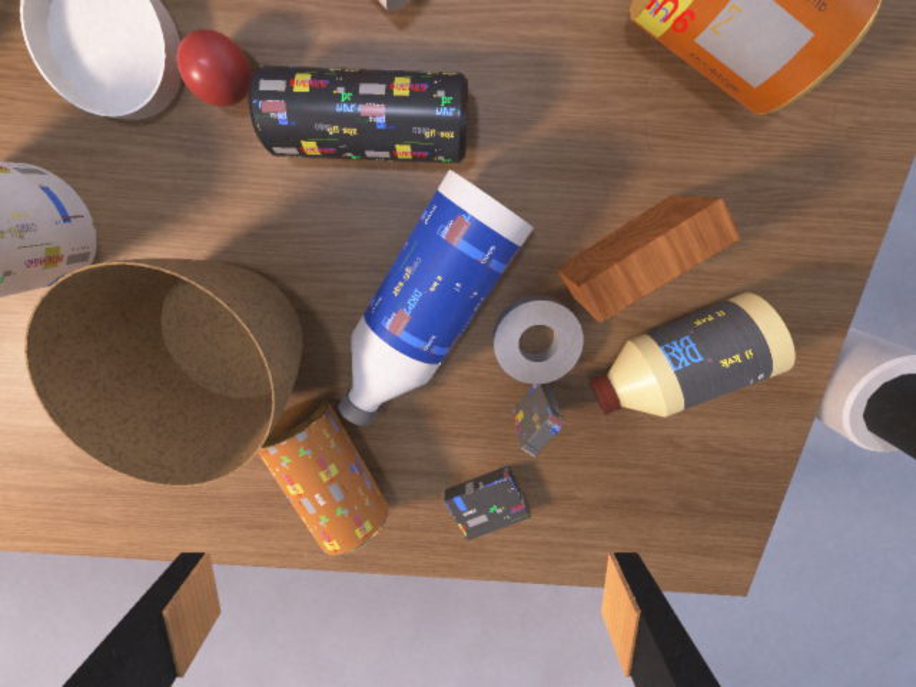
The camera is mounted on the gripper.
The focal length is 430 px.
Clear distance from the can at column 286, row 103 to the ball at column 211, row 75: 0.011 m
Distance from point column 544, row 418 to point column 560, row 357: 0.055 m
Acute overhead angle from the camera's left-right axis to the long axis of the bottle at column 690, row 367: 25°
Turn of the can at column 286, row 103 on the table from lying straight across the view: 2°
